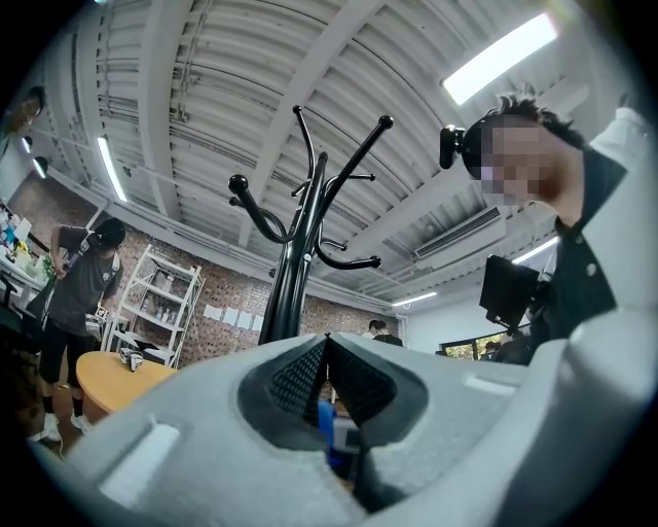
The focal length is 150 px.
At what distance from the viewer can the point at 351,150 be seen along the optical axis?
1.472 meters

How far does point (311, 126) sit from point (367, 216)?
1436 millimetres

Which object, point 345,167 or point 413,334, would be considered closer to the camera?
point 345,167

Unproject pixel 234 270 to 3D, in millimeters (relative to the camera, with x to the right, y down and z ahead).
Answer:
(-1950, 230, 2912)

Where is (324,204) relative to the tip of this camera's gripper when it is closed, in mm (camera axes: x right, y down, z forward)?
(-16, -142, 132)

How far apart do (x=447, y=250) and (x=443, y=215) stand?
1.945ft

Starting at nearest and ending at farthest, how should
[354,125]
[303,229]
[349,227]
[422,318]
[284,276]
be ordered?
1. [284,276]
2. [303,229]
3. [354,125]
4. [349,227]
5. [422,318]

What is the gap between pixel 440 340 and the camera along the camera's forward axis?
144.61 inches

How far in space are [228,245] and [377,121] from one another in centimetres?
289.9

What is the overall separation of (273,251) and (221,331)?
1.934 meters

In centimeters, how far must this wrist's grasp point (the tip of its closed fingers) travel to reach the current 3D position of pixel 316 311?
372.8

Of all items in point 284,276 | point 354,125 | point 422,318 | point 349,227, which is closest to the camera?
point 284,276

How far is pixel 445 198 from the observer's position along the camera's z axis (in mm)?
1421

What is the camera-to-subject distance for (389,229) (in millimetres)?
2055

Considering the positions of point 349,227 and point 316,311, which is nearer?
point 349,227

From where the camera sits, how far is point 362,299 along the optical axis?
13.582ft

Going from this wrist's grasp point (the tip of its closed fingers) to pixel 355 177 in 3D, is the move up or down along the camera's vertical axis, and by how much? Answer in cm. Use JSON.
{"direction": "up", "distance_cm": 28.4}

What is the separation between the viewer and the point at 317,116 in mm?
1195

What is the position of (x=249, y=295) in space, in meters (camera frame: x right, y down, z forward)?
(-1.622, 0.750, 2.899)

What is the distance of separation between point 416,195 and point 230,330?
12.145ft

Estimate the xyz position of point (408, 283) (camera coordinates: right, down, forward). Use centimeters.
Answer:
(185.3, 57.1, 334.6)

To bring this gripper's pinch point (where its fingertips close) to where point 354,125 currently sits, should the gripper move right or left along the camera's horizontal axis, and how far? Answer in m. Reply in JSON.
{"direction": "right", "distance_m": 0.240}

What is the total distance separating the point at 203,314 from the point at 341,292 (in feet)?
10.002

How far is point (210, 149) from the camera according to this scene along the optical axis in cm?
144.6

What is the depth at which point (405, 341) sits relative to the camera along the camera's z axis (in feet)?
15.069

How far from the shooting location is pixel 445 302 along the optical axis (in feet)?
11.998

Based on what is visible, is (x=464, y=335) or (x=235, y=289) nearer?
(x=235, y=289)
